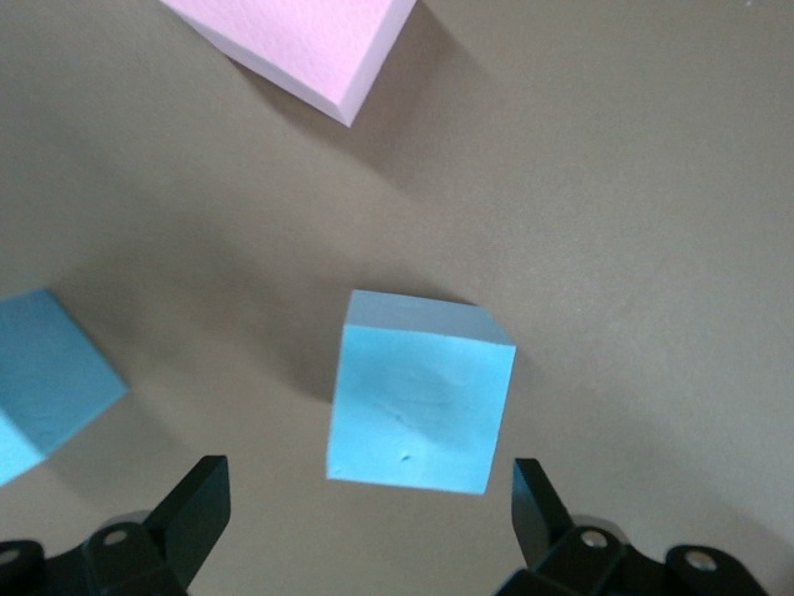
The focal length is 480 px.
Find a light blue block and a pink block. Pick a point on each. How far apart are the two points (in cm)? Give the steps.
Light blue block: at (426, 365), depth: about 15.7 cm
Pink block: at (320, 49), depth: about 14.1 cm
Gap across the image: about 10.0 cm
Depth gap = 15.7 - 14.1 = 1.6 cm
Total distance = sqrt(gap across the image^2 + depth gap^2) = sqrt(10.0^2 + 1.6^2) = 10.1 cm
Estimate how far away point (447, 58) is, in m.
0.199
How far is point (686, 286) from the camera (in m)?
0.225
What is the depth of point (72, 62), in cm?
19.2
